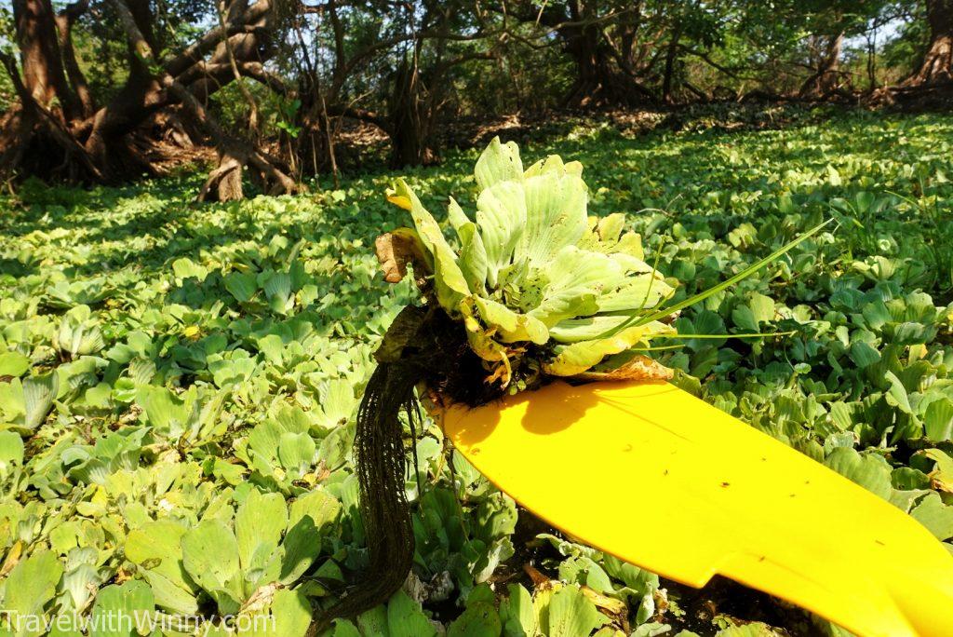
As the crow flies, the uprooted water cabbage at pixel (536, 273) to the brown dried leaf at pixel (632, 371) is 4.2 inches.
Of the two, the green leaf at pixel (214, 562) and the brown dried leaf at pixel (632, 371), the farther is the green leaf.
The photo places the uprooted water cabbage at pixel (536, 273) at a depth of 20.6 inches.
